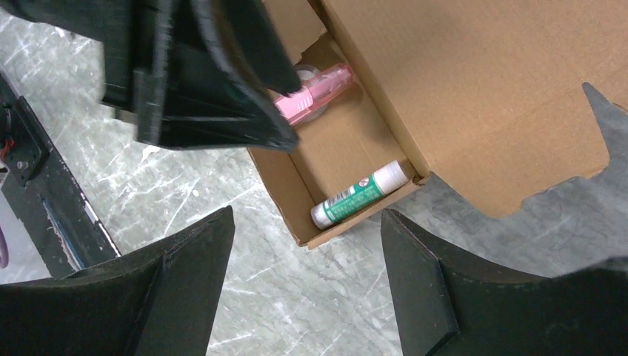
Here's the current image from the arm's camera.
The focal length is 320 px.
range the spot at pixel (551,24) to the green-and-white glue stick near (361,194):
154 millimetres.
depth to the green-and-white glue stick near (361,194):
248 millimetres.
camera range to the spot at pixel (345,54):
268 millimetres.
